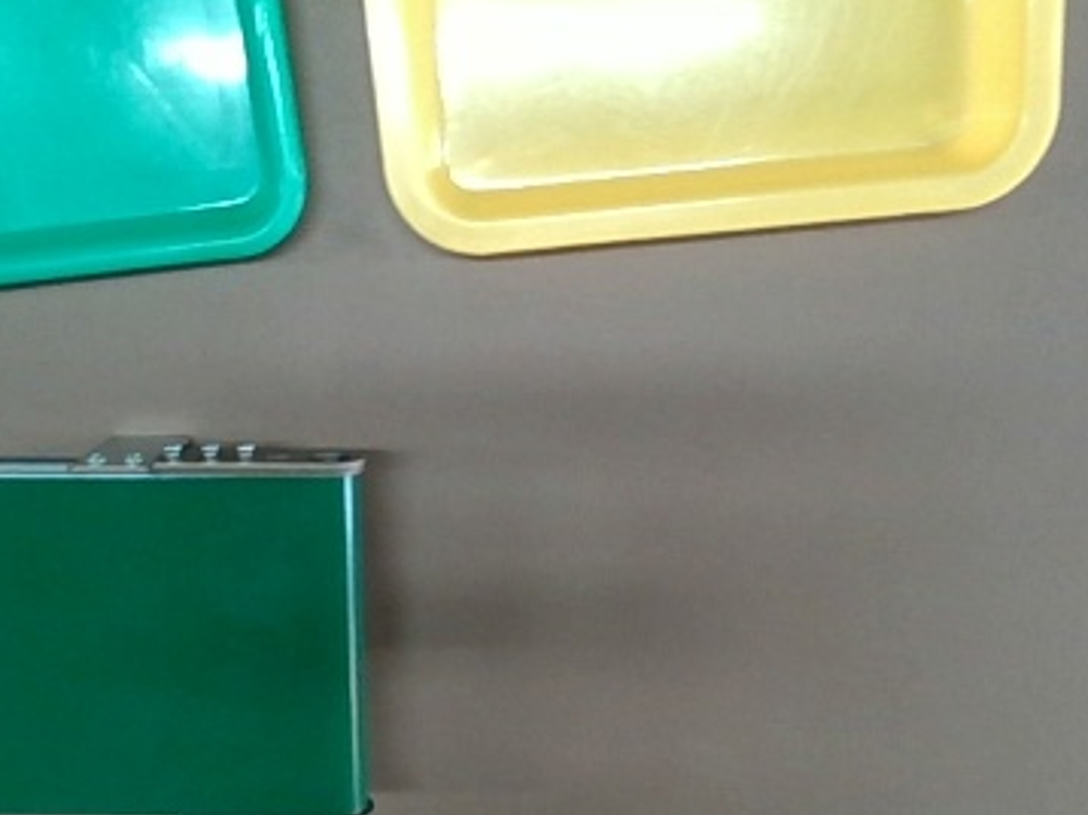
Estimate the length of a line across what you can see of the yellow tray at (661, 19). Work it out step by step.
Actual span ~ 26.6 cm
Edges: (369, 30), (1062, 30)
Apparent span = 1062 - 369 = 693 px
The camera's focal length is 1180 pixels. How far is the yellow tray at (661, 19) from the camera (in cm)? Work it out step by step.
Distance from the camera = focal length * actual span / apparent span = 1180 * 26.6 / 693 = 45.3 cm
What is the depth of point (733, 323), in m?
0.506
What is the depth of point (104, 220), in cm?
49.8
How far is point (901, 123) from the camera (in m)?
0.481
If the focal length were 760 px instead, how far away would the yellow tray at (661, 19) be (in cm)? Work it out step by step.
Distance from the camera = focal length * actual span / apparent span = 760 * 26.6 / 693 = 29.2 cm
